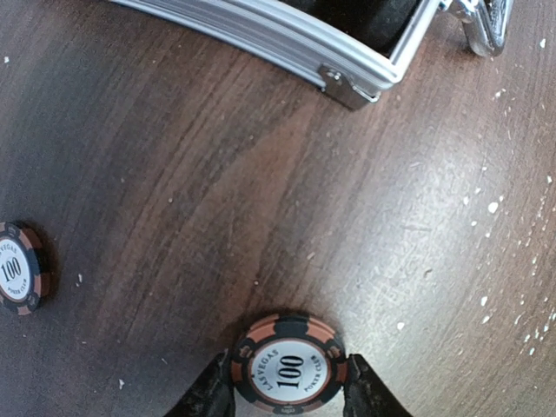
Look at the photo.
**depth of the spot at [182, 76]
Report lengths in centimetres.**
I'd say 8.9 centimetres.

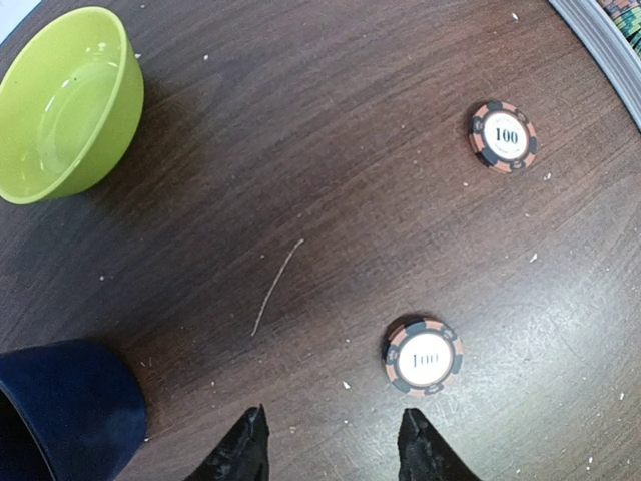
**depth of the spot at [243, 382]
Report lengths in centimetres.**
I'd say 16.5 centimetres.

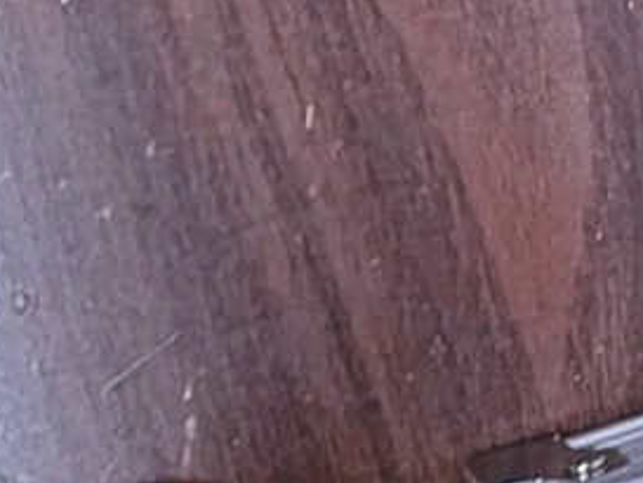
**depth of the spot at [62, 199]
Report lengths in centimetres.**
I'd say 10.3 centimetres.

